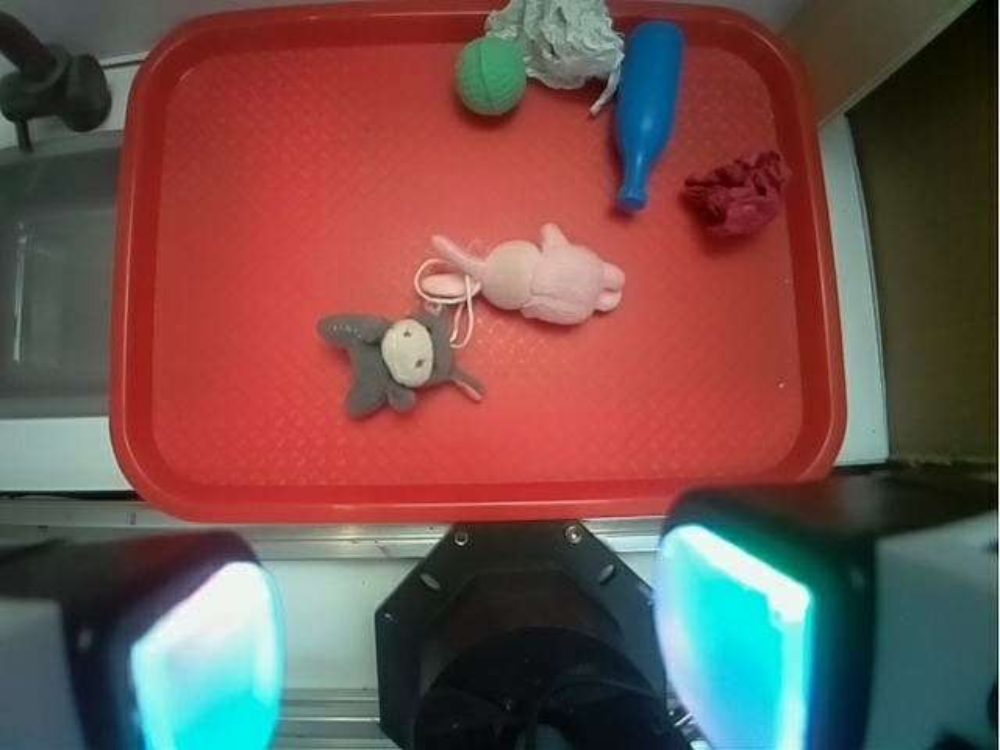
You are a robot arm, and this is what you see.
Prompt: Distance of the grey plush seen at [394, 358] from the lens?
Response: Approximately 26.9 cm

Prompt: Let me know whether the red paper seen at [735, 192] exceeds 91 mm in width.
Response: Nope

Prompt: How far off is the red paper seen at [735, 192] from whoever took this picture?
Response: Approximately 26.7 cm

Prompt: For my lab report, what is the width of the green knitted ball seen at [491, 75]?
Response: Approximately 3.9 cm

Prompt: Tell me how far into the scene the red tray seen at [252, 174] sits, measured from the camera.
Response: Approximately 29.6 cm

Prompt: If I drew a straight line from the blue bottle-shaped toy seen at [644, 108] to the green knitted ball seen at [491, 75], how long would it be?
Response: Approximately 8.7 cm

